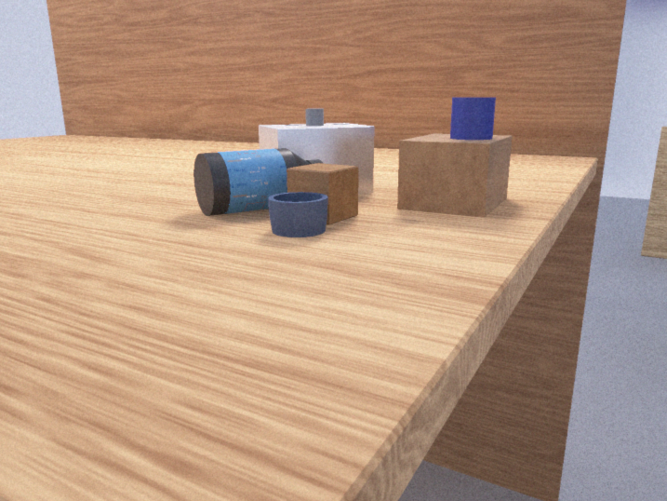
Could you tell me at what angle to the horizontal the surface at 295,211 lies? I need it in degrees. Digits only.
88

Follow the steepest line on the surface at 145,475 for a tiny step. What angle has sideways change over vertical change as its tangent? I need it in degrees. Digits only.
90

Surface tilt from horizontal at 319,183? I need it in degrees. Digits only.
90

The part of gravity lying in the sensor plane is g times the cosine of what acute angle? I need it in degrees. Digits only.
16

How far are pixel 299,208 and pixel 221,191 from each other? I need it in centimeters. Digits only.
9.4

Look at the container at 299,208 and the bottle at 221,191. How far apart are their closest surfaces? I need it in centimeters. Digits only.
4.5

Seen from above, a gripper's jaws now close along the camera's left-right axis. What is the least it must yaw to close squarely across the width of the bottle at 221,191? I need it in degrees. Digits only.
59

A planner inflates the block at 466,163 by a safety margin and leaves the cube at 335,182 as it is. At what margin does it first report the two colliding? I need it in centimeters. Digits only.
4.8

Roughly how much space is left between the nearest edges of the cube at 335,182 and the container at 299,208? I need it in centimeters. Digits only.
0.5

